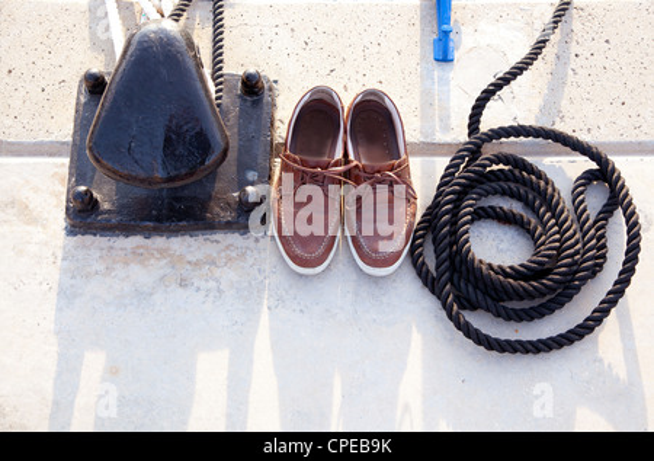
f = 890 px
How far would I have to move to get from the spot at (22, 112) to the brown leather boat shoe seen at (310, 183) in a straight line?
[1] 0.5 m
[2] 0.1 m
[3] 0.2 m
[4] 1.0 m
1
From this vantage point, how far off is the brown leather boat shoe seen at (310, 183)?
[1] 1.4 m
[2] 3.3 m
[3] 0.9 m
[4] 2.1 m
1
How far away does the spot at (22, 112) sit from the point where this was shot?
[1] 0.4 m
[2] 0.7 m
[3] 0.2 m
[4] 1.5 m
4
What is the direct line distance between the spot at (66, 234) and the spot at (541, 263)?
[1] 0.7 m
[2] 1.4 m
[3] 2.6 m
1
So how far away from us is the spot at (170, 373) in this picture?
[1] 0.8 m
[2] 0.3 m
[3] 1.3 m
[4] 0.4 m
3
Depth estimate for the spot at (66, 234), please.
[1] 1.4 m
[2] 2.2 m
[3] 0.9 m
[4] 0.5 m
1
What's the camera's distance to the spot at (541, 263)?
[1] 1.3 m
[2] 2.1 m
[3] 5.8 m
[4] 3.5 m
1
